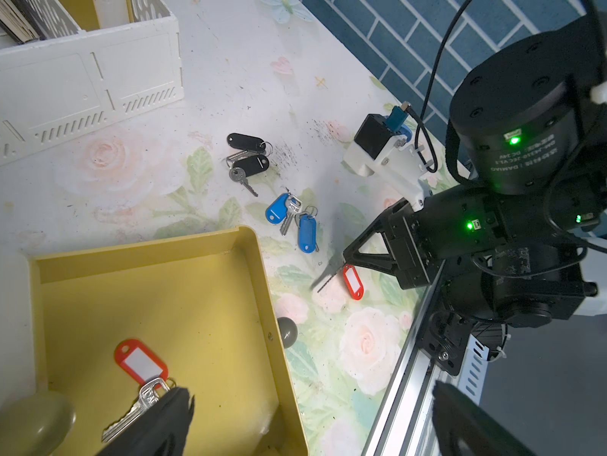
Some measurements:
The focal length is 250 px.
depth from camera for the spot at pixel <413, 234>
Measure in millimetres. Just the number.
225
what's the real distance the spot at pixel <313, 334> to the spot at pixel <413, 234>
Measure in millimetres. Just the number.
151
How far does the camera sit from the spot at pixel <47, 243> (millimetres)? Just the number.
230
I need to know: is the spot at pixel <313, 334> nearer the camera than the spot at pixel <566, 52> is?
No.
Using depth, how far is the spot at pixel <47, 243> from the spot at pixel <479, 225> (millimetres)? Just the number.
365
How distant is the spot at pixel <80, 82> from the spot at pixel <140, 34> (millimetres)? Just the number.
65
